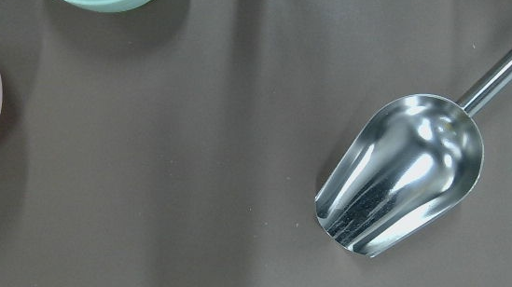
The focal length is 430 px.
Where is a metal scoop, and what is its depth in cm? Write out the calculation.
Pixel: (404, 172)
Edges: (418, 94), (476, 183)
Span in the image = sqrt((476 - 418)**2 + (183 - 94)**2) = 106 px
True span ~ 8.4 cm
Distance from the camera = focal length * true span / span in the image = 430 * 8.4 / 106 = 34.1 cm
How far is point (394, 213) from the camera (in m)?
0.359
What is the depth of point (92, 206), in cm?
38.4
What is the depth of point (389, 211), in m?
0.360
